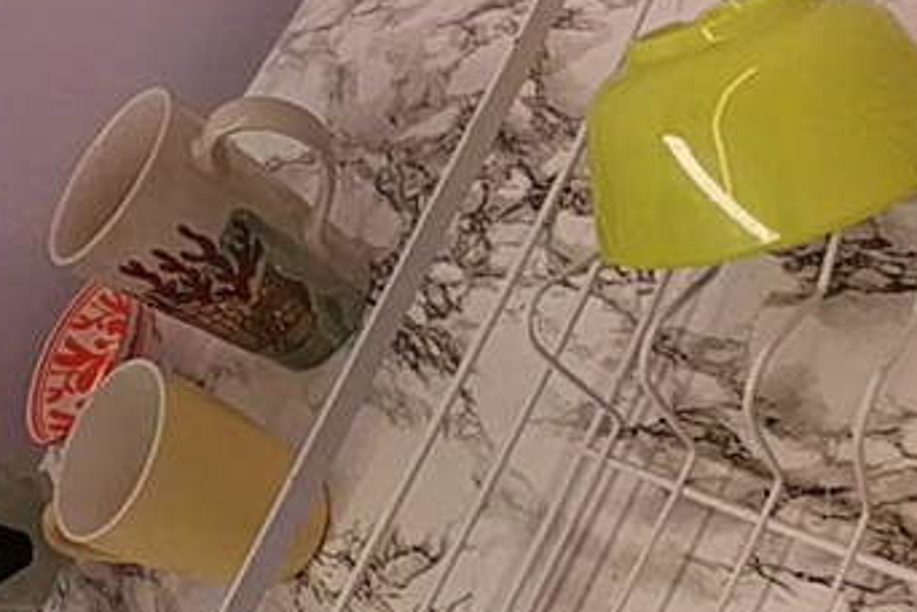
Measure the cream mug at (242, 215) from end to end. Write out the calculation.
Actual span ≈ 15.1 cm
Edge pixels: (88, 148), (366, 269)
Apparent span = √((366 - 88)² + (269 - 148)²) = 303 px
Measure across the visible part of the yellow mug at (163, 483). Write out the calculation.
Actual span ≈ 7.5 cm
Edge pixels: (125, 561), (208, 396)
Apparent span = √((208 - 125)² + (561 - 396)²) = 185 px
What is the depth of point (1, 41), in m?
0.634
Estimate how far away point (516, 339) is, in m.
0.380
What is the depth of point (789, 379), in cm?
28.8
